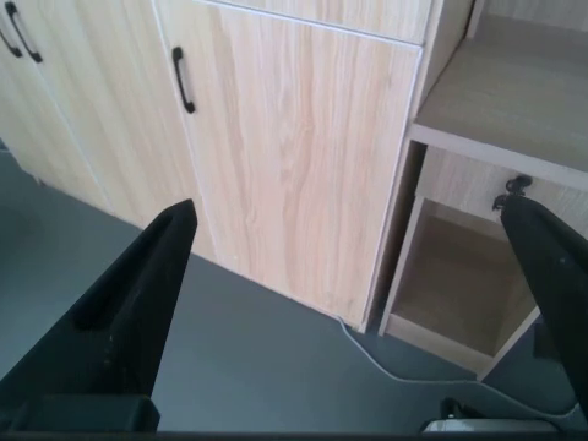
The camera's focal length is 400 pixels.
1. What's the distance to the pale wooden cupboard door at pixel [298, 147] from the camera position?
69.5 cm
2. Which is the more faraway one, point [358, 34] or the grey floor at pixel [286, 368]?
the grey floor at pixel [286, 368]
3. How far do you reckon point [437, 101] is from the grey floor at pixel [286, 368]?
73.0 cm
